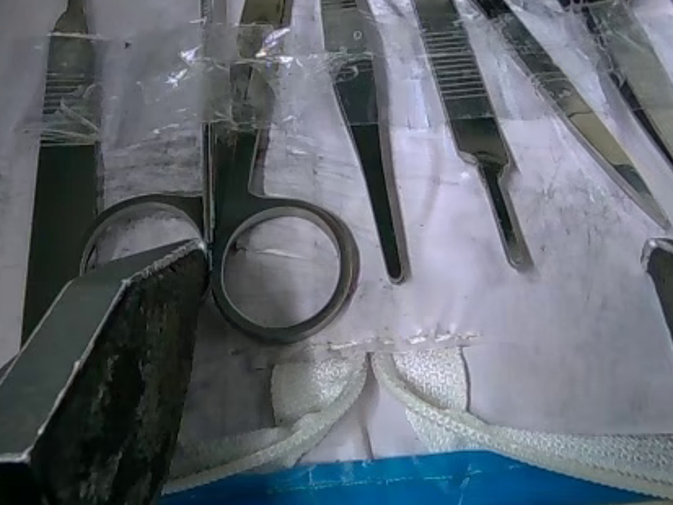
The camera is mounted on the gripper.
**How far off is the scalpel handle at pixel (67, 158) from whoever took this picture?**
11.7 centimeters

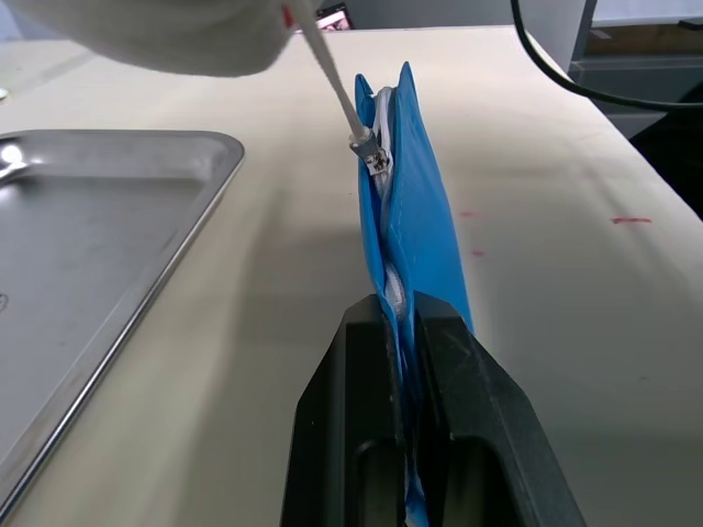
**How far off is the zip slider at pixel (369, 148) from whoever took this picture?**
10.5 centimeters

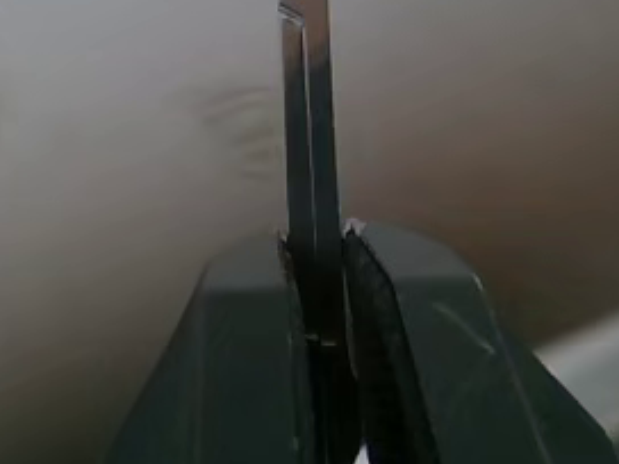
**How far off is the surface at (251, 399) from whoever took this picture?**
6.7 centimeters

